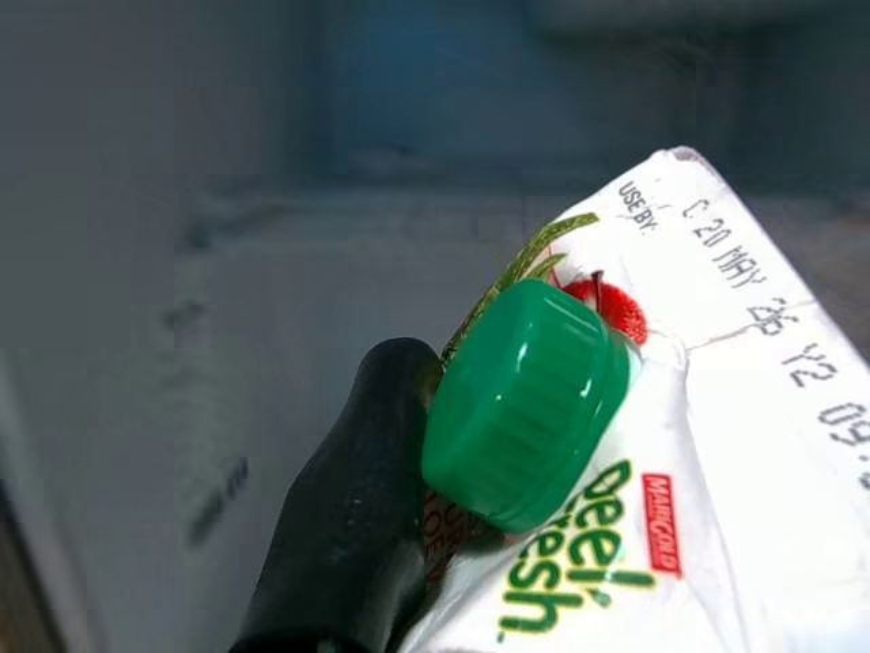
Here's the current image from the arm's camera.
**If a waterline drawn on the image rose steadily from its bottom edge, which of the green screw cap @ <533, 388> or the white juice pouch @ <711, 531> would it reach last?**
the green screw cap

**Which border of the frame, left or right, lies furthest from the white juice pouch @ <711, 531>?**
left

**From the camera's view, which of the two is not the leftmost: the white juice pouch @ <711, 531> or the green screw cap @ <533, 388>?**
the white juice pouch

